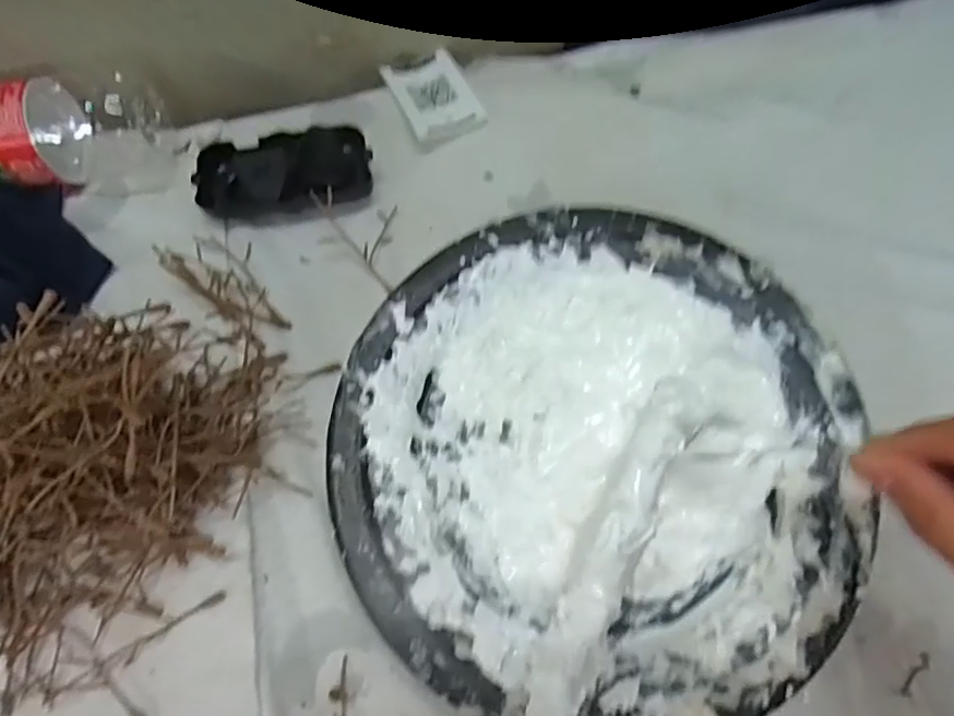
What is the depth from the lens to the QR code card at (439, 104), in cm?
42.6
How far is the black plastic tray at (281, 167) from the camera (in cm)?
40.0
